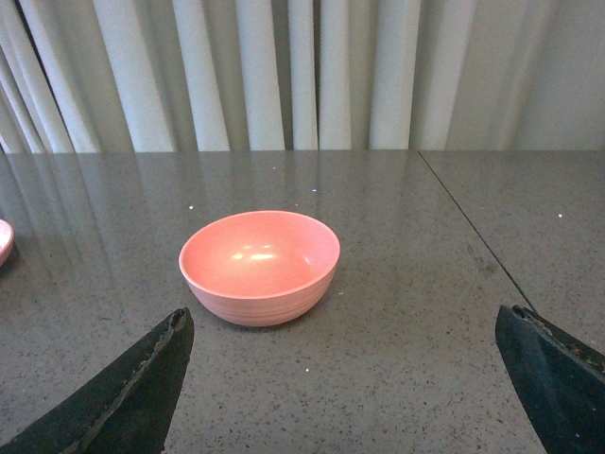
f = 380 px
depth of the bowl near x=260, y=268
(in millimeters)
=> 377 mm
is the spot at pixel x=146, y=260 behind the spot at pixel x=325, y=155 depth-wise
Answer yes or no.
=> no
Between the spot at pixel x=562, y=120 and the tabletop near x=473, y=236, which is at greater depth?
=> the spot at pixel x=562, y=120
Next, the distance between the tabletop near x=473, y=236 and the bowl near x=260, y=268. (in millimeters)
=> 247 mm
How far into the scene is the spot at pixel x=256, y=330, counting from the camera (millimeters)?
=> 303 mm
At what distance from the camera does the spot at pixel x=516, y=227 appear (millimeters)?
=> 451 mm
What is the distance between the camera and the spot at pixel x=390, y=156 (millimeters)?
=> 667 mm
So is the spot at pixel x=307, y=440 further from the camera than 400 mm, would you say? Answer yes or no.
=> no
